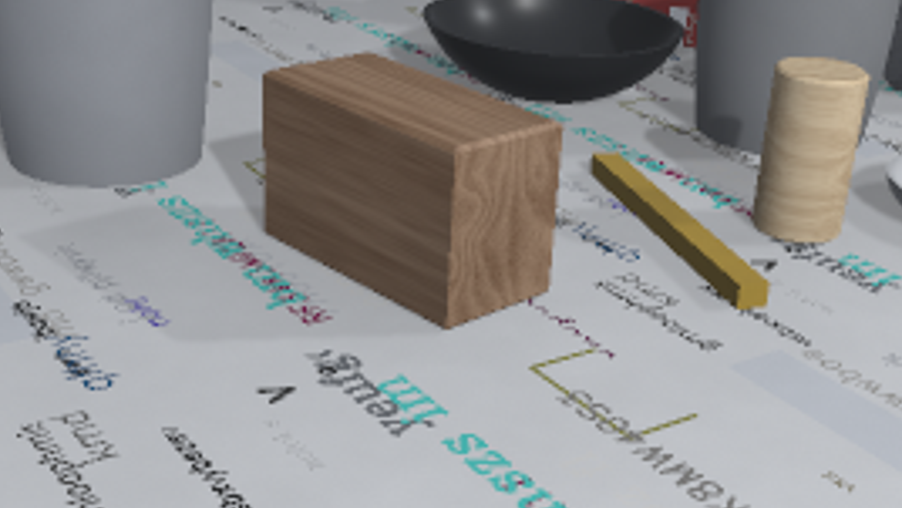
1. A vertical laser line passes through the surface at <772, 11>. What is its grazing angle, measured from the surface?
~1 deg
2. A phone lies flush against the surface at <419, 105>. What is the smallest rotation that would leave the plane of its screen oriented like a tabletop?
~0 deg
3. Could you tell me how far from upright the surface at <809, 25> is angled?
~1 deg
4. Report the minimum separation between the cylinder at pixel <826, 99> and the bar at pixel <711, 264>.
~2.6 centimeters
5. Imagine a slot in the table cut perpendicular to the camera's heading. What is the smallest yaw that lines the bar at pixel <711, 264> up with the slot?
~73 deg
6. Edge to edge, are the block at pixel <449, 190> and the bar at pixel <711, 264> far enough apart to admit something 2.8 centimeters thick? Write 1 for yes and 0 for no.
1
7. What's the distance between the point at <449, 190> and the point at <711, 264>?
~9.8 centimeters
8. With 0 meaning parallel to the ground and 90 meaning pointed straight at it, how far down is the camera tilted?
~24 deg
